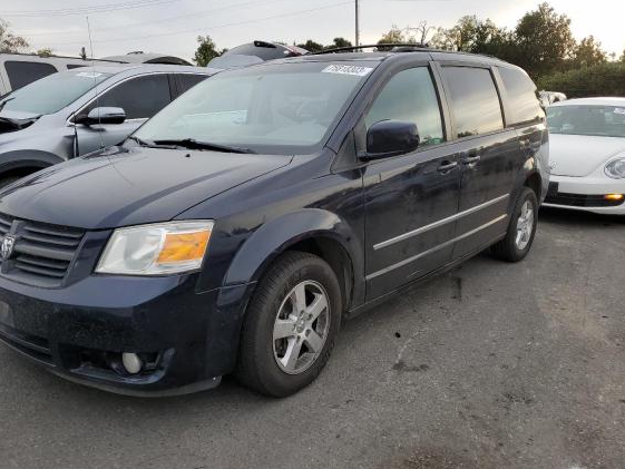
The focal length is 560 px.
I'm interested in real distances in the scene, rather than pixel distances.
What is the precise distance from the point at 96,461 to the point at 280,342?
3.13 feet

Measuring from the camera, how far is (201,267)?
2303mm

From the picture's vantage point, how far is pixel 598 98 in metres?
8.12

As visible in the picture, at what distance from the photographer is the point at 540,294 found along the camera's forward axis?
14.3 feet

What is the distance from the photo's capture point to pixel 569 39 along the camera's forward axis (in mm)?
52132

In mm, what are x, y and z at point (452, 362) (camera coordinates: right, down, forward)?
(809, 738, 3238)

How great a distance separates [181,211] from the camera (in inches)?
92.5

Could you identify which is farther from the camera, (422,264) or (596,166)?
(596,166)

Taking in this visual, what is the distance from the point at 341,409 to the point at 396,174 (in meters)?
1.34

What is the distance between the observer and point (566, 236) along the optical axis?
6.15m

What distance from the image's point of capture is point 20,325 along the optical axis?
2404 mm

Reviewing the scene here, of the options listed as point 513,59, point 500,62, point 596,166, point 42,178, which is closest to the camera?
point 42,178

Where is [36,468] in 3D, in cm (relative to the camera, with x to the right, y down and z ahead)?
(-111, 94, 223)

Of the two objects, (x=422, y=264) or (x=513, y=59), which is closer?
(x=422, y=264)

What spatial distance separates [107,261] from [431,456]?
159 cm

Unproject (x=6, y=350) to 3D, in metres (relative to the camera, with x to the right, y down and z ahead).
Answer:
(-1.75, 0.66, 3.16)

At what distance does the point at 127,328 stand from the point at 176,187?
2.26ft

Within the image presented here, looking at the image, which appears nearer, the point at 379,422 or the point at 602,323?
the point at 379,422

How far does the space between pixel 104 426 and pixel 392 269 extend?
1763mm

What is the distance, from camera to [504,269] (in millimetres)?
4950

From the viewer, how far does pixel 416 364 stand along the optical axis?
10.5 ft

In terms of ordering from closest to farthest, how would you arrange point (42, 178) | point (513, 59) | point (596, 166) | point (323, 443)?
point (323, 443) < point (42, 178) < point (596, 166) < point (513, 59)

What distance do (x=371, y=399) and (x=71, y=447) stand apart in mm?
1402
